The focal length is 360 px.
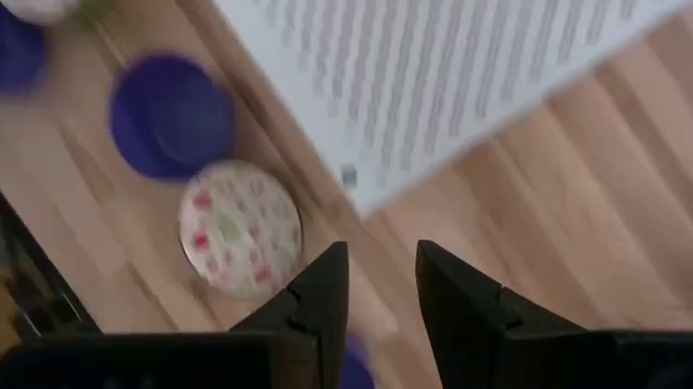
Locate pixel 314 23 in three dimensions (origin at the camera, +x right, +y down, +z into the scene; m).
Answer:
(-0.018, -0.097, 0.206)

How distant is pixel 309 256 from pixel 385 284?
0.082 meters

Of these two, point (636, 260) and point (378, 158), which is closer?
point (378, 158)

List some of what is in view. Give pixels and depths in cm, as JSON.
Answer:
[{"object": "platform", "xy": [468, 69], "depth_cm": 19.5}]

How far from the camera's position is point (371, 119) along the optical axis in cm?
20.7

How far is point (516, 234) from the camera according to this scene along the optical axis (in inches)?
13.05

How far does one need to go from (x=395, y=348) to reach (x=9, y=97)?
1.698 feet

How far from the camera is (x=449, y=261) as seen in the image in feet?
0.287

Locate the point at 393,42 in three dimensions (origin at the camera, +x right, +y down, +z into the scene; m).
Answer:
(0.026, -0.084, 0.200)

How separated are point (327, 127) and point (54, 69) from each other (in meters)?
0.380

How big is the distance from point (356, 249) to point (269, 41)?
0.712ft

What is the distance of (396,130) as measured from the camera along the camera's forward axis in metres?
0.206

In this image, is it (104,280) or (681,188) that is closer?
(681,188)

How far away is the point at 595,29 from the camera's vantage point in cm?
18.2

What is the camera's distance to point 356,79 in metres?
0.206

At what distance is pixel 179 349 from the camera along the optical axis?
35 mm

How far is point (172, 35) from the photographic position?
370 mm

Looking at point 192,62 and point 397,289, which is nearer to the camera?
point 192,62
